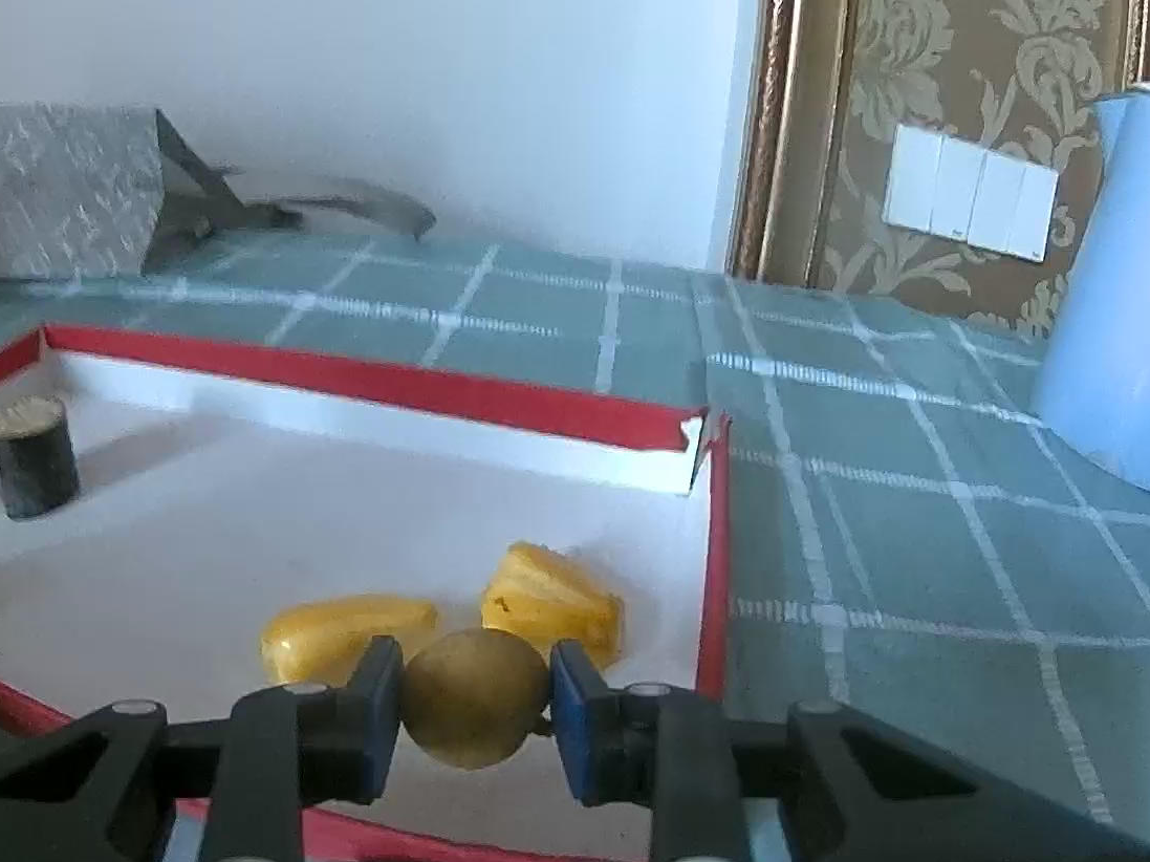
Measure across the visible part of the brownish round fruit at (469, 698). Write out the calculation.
Physical size ≈ 2.5 cm
Endpoints: (437, 759), (505, 631)
Size in pixels = sqrt((505 - 437)^2 + (759 - 631)^2) = 145 px
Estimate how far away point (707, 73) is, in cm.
64.7
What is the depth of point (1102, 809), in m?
0.167
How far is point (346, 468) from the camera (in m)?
0.304
